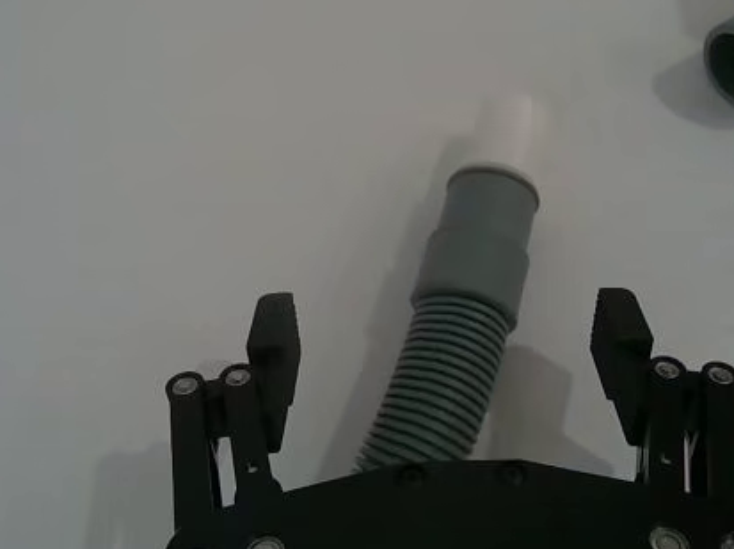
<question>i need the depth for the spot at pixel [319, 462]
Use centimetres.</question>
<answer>17.6</answer>
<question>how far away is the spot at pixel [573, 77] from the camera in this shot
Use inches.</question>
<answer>8.6</answer>
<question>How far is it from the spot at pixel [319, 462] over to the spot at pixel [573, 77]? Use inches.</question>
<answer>5.5</answer>
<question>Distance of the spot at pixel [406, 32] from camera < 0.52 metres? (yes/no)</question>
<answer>Yes</answer>
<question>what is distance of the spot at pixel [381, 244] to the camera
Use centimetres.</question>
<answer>20.3</answer>
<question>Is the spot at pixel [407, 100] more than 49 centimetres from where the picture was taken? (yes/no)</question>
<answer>No</answer>
